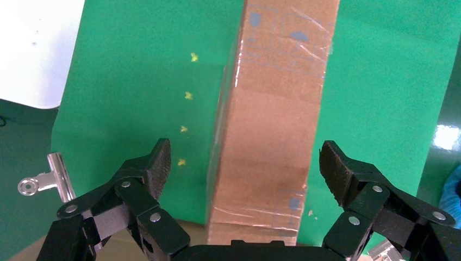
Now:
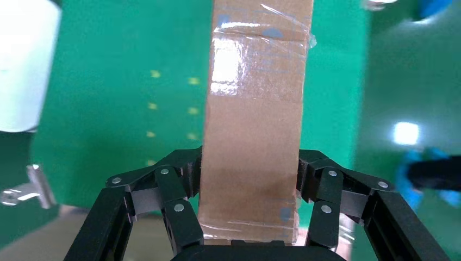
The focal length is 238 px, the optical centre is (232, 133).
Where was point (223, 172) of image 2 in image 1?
moved
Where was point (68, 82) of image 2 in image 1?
[94, 60]
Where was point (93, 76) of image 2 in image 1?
[121, 55]
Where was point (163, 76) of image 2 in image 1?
[203, 60]
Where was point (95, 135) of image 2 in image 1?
[120, 125]
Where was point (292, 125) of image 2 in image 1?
moved
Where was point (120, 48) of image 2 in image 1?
[155, 23]
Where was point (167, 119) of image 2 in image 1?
[204, 112]
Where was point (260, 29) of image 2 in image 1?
moved
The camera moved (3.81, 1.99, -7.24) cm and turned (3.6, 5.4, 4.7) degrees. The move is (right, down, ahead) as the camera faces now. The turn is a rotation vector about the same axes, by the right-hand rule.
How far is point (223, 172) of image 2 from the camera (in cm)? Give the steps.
In image 1: it moved, so can't triangulate
Depth by eye ≈ 12.1 cm
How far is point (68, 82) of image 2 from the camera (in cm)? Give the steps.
In image 1: (94, 60)
Lens distortion: small
With the camera's turn undone = (94, 60) rotated by (-3.6, -5.4, -4.7) degrees = (59, 85)
Shift in x = 59 - 68 = -9 px, too small to triangulate
Depth by eye ≈ 40.3 cm
